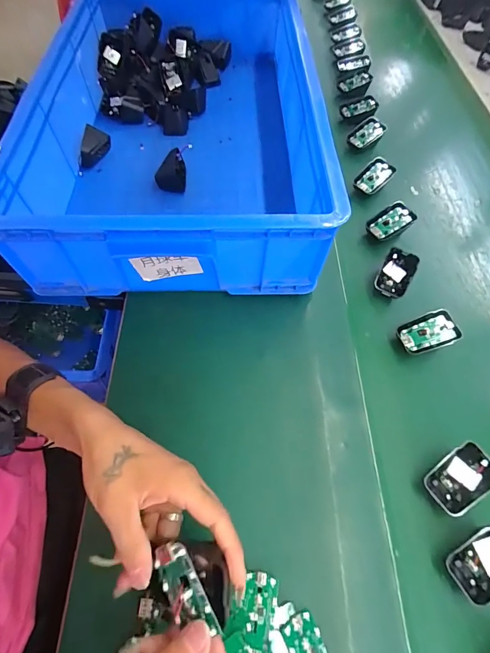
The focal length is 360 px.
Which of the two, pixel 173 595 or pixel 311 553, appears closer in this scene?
pixel 173 595

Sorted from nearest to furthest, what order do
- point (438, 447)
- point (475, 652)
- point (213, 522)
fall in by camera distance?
point (213, 522) → point (475, 652) → point (438, 447)

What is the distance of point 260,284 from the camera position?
1.519ft

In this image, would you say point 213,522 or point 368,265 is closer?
point 213,522

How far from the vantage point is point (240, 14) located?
712mm

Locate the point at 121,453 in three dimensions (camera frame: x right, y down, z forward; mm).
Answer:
(-94, 97, 275)

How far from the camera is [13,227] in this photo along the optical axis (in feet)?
1.114

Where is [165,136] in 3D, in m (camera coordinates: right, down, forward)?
(-0.143, -0.342, 0.616)

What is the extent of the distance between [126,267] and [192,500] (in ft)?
0.894

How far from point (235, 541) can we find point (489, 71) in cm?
118.8

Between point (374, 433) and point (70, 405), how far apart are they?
1.062 ft

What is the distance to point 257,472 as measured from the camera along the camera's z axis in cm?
41.0

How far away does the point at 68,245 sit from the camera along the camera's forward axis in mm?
375

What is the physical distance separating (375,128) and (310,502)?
2.108 feet

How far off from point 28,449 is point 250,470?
28.1 cm

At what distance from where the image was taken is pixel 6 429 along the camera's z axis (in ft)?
0.991

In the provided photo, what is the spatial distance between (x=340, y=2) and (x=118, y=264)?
1110mm

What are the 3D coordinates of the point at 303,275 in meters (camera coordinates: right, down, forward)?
(0.074, -0.067, 0.452)

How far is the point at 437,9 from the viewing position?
1.078 m

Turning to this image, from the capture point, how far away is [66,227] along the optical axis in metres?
0.351

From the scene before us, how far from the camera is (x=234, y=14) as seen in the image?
712 millimetres

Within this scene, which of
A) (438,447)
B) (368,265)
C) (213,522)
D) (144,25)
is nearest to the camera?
(213,522)

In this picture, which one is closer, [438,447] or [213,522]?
[213,522]
